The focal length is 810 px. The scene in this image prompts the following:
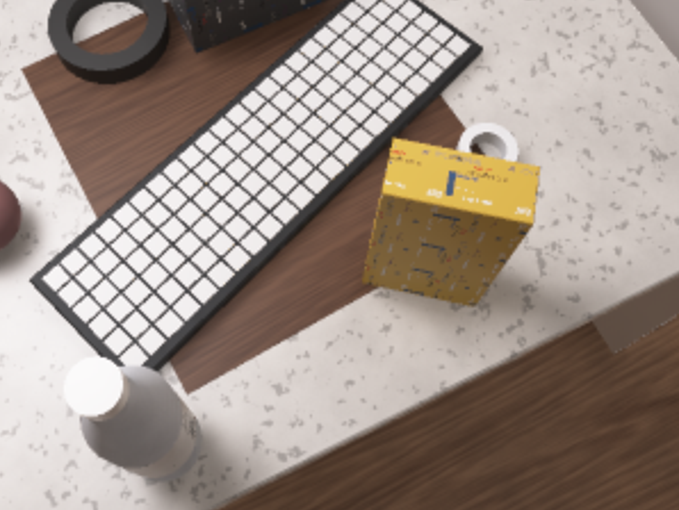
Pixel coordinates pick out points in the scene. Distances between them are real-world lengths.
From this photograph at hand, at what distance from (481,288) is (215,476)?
0.248 meters

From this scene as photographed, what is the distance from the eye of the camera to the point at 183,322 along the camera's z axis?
64.8cm

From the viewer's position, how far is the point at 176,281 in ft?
2.162

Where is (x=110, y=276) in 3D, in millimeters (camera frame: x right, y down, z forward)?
(-187, 18, 655)

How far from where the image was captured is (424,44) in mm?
741

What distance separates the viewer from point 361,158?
0.703 m

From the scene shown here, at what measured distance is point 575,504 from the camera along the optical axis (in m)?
1.332

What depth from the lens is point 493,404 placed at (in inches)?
54.21

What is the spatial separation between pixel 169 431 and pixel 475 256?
236mm

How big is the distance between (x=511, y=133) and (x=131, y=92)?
1.144ft

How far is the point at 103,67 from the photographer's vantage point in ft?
2.333

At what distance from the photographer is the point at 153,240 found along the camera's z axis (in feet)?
2.187

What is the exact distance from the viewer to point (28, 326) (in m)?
0.655

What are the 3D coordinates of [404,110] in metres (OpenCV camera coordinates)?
(0.058, -0.129, 0.721)

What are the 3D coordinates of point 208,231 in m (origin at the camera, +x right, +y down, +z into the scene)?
(-0.109, -0.020, 0.671)
